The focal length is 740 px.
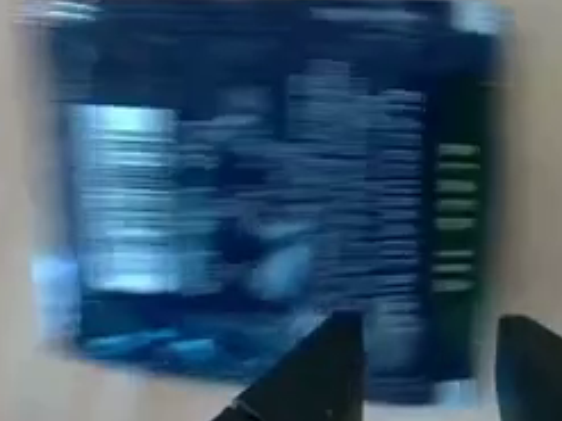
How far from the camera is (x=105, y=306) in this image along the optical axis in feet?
0.457

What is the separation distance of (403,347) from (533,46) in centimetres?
5.4

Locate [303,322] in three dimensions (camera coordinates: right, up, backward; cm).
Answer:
(0.4, -1.9, -12.9)

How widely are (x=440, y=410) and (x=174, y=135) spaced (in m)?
0.067

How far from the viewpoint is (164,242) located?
0.132 m

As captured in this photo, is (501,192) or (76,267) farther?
(76,267)

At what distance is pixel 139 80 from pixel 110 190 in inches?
0.79

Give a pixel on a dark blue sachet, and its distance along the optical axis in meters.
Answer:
(265, 183), 0.125 meters

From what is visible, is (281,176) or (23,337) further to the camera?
(23,337)

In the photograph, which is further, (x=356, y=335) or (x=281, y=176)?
(x=281, y=176)

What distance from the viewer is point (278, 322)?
0.428 ft

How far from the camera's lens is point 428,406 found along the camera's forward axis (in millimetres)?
128

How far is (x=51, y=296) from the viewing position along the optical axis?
0.481 ft

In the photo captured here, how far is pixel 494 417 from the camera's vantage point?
0.128 meters

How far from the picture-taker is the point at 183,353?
0.138m

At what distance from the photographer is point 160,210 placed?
131 mm

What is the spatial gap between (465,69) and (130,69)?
0.180 feet

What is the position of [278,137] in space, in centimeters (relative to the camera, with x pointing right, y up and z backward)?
(0.0, 1.2, -12.2)
